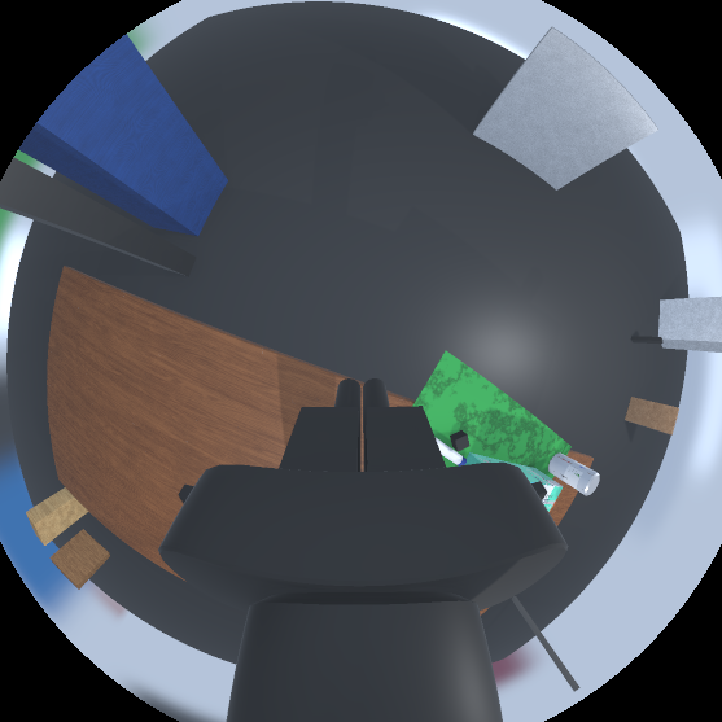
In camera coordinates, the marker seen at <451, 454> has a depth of 0.39 m.
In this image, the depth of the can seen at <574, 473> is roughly 0.35 m.
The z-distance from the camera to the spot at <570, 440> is 1.20 m.
